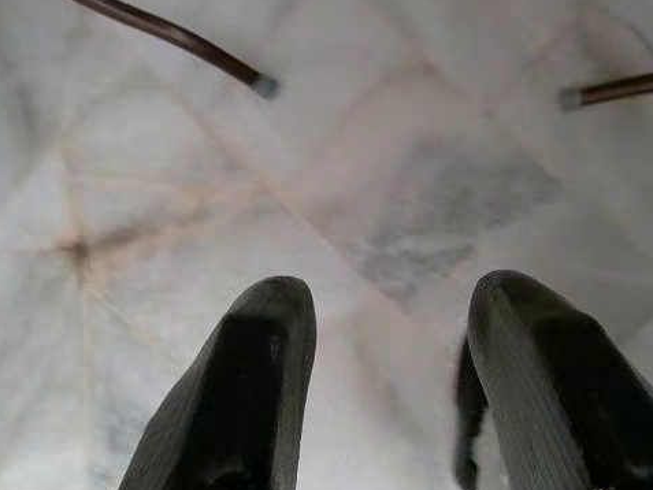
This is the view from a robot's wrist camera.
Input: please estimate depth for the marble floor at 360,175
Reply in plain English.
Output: The depth is 68.6 centimeters.
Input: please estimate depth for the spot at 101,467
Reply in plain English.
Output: The depth is 65.3 centimeters.
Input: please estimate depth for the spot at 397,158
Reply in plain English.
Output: The depth is 68.9 centimeters.
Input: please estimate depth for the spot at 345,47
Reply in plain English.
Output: The depth is 74.9 centimeters.
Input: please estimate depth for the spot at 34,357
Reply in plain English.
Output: The depth is 68.2 centimeters.
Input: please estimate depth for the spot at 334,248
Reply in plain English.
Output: The depth is 67.3 centimeters.
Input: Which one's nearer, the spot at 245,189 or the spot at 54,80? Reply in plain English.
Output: The spot at 245,189 is the nearer one.
